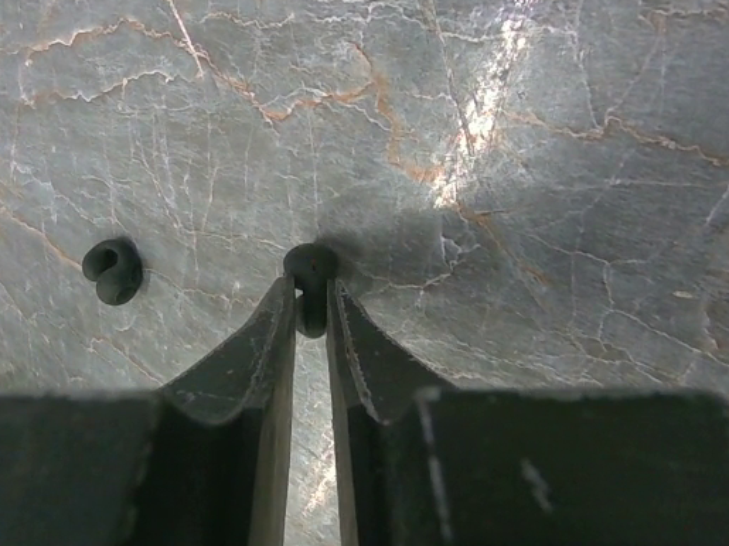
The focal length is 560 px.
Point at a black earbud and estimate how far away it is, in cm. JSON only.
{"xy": [112, 263], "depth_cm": 21.9}
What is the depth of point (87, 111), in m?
0.211
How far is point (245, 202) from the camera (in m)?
0.175
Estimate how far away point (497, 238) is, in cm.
13.1
